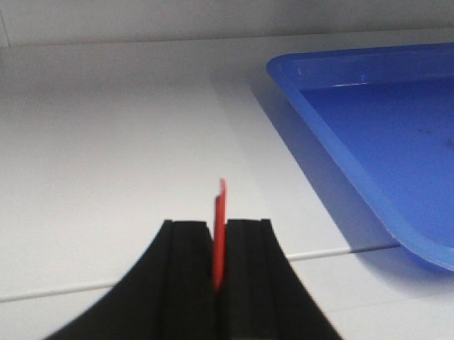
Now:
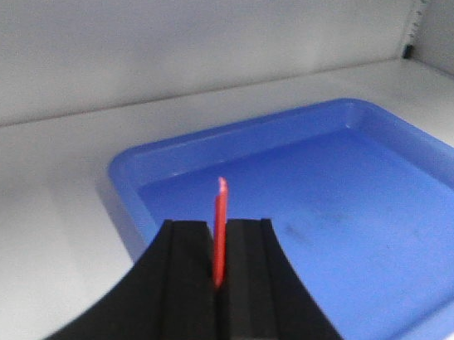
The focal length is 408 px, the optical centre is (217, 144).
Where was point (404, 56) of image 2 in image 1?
out of view
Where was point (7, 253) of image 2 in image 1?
[180, 122]
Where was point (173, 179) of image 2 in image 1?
[326, 90]
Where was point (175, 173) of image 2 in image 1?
[328, 86]
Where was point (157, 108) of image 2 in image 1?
[309, 39]
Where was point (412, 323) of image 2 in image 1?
out of view
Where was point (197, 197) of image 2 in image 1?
[350, 106]
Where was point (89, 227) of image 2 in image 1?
[247, 115]
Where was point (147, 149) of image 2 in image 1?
[305, 57]
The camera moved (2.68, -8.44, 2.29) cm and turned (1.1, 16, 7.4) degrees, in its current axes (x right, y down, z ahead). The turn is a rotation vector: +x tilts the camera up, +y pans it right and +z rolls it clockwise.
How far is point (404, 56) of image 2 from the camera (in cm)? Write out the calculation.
Match in image 1: out of view, so can't triangulate
Depth by eye: about 73.1 cm
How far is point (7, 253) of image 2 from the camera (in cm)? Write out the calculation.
Match in image 1: (180, 122)
Lens distortion: small
With the camera's turn undone = (180, 122) rotated by (-1.1, -16, -7.4) degrees = (57, 142)
Shift in y = 142 - 253 = -111 px
Pixels from centre = 142 - 144 = -2 px
Depth = (focal length * move down - pixels from centre * move ahead) / shift = (408 * (-8.44) - (-2) * 2.29) / (-111) = (-3443.52 - (-4.58)) / (-111) = -3438.94 / (-111) = 31.0 cm
